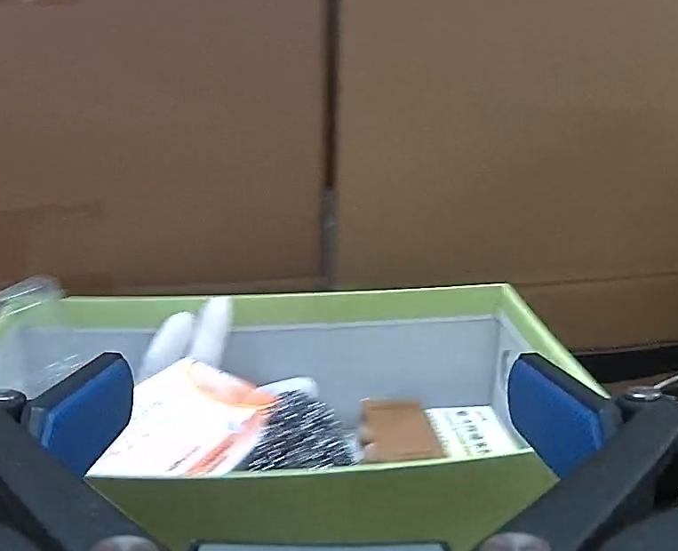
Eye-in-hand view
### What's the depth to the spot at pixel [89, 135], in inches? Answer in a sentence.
The spot at pixel [89, 135] lies at roughly 13.6 inches from the camera.

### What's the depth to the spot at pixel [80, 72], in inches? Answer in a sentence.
The spot at pixel [80, 72] lies at roughly 13.2 inches from the camera.

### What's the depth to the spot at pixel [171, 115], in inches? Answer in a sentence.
The spot at pixel [171, 115] lies at roughly 13.9 inches from the camera.

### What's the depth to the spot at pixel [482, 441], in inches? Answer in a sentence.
The spot at pixel [482, 441] lies at roughly 13.2 inches from the camera.

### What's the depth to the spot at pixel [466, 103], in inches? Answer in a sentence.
The spot at pixel [466, 103] lies at roughly 15.2 inches from the camera.

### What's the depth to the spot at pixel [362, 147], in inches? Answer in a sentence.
The spot at pixel [362, 147] lies at roughly 15.0 inches from the camera.

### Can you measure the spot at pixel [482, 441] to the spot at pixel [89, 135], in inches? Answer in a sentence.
The 3D distance between the spot at pixel [482, 441] and the spot at pixel [89, 135] comes to 10.6 inches.

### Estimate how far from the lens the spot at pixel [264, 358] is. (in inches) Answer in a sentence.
Relative to the camera, the spot at pixel [264, 358] sits at a depth of 14.5 inches.

